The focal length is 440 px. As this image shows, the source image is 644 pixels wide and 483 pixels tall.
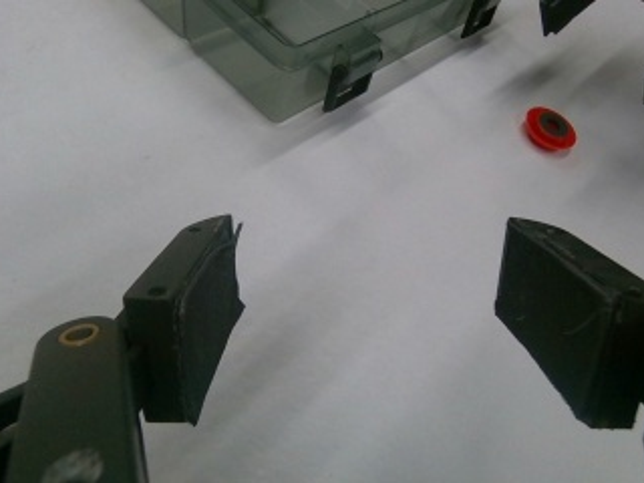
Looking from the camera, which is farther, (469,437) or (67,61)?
(67,61)

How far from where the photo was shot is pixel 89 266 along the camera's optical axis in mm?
144

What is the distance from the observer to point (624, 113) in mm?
266

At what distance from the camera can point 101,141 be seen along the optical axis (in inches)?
6.66

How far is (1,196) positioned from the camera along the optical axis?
149mm

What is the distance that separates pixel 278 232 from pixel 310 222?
0.046 feet

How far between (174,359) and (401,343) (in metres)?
0.102

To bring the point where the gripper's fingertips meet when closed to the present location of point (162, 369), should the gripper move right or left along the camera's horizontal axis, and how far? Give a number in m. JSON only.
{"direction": "left", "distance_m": 0.036}

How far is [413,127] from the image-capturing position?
215 mm

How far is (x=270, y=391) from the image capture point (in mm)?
138

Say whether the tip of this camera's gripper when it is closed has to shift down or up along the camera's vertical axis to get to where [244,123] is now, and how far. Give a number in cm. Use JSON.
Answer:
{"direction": "up", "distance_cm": 5.3}

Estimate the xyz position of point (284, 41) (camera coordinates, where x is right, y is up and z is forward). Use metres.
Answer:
(-0.014, 0.073, 0.159)

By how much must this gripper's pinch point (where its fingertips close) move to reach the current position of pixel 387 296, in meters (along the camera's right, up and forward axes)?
(0.014, -0.019, 0.053)

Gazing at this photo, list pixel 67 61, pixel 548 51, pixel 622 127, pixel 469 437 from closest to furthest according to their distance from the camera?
pixel 469 437, pixel 67 61, pixel 622 127, pixel 548 51

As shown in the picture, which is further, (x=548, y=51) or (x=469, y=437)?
(x=548, y=51)

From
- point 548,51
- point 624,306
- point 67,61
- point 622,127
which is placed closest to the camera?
point 624,306

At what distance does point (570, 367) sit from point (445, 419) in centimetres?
7.7

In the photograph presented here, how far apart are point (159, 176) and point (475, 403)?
143mm

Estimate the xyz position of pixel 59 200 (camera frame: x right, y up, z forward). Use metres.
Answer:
(-0.092, 0.015, 0.153)

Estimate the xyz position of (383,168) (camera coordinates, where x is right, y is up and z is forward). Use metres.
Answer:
(0.028, 0.033, 0.197)

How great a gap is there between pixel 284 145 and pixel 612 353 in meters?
0.148

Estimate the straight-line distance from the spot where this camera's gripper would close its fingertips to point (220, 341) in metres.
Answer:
0.042

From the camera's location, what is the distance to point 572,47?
29.1 cm

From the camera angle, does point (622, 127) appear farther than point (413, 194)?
Yes

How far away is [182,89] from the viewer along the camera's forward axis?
0.192 meters

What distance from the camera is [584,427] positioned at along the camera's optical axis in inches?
6.15

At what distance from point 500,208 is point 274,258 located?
0.109 metres
